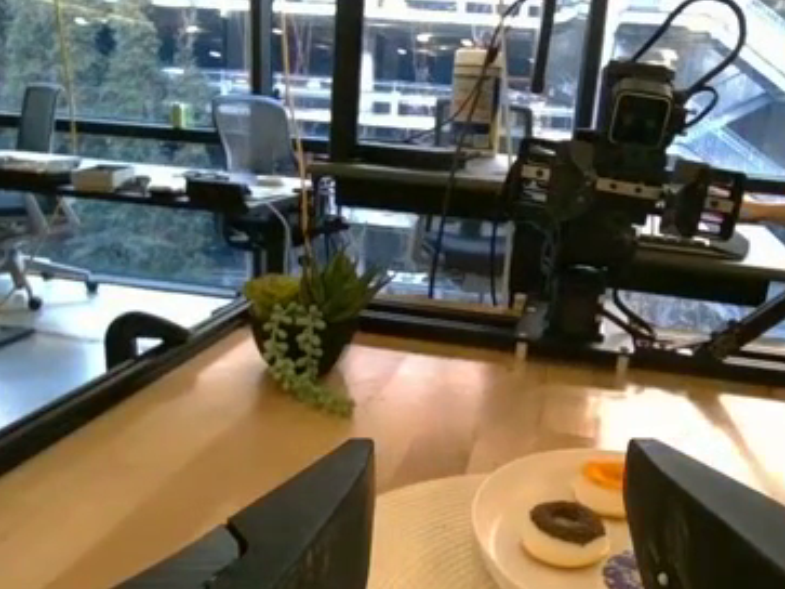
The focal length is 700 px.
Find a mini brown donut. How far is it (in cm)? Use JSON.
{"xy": [569, 522], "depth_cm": 41.0}
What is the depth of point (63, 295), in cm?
392.3
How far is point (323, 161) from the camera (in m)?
1.192
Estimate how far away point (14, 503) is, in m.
0.424
